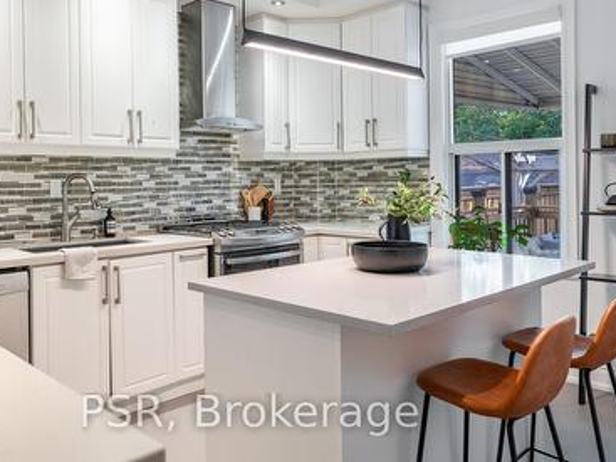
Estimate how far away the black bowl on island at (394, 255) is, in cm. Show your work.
Edge pixels: (351, 256), (428, 256)
Physical size ≈ 31.6 cm
Size in pixels = 428 − 351 = 77 px
Focal length ≈ 560 px
Depth = focal length × physical size / size in pixels = 560 × 31.6 / 77 = 229.8 cm
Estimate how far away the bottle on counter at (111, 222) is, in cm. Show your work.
Edge pixels: (109, 207), (111, 237)
Physical size ≈ 19.9 cm
Size in pixels = √((111 − 109)² + (237 − 207)²) = 30 px
Depth = focal length × physical size / size in pixels = 560 × 19.9 / 30 = 371.5 cm
